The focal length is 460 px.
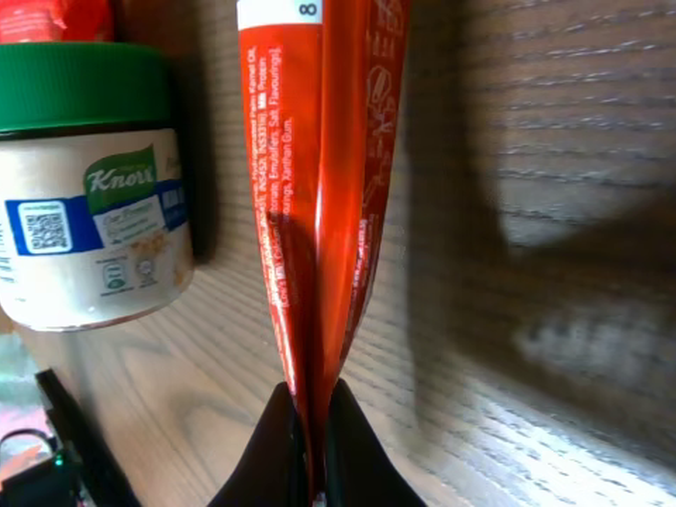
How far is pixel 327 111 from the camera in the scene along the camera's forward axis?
0.072m

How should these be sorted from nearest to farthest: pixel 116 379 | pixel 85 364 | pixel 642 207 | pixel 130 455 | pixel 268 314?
pixel 642 207 < pixel 268 314 < pixel 116 379 < pixel 130 455 < pixel 85 364

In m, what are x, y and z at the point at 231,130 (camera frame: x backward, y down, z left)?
(-0.140, -0.038, 0.033)

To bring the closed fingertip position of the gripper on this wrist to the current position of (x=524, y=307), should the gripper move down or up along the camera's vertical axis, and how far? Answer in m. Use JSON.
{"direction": "up", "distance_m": 0.024}

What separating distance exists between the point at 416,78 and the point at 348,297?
45 mm

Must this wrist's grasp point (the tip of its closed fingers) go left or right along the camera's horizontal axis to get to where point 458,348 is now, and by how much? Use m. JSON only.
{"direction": "right", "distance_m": 0.033}

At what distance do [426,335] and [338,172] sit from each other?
0.048m

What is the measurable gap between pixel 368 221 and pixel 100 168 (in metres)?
0.089

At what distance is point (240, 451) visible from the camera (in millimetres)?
195

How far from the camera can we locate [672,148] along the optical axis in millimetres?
66

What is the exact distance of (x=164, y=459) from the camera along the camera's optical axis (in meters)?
0.287

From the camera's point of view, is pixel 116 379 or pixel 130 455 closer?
pixel 116 379

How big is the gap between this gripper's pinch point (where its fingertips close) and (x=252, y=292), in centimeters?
6.7

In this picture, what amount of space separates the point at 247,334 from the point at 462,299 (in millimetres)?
93

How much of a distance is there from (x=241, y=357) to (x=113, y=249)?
0.065m

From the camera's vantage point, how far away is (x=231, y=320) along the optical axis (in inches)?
6.74

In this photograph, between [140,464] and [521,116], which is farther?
[140,464]

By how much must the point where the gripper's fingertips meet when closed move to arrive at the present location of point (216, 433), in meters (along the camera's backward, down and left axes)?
(-0.116, 0.050, 0.050)

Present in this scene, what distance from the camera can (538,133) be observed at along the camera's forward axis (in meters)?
0.077

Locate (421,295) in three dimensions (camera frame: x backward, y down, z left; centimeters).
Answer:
(-10.3, 0.9, -1.8)

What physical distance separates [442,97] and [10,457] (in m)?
0.633

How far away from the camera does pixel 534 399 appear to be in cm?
9.0

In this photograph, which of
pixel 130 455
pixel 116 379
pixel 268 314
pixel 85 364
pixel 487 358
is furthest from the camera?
pixel 85 364

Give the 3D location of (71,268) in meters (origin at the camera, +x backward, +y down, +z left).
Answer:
(-0.128, 0.004, 0.079)

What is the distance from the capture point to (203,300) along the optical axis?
0.184 metres

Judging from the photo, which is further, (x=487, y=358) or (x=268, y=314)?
(x=268, y=314)

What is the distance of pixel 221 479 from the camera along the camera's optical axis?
0.720 feet
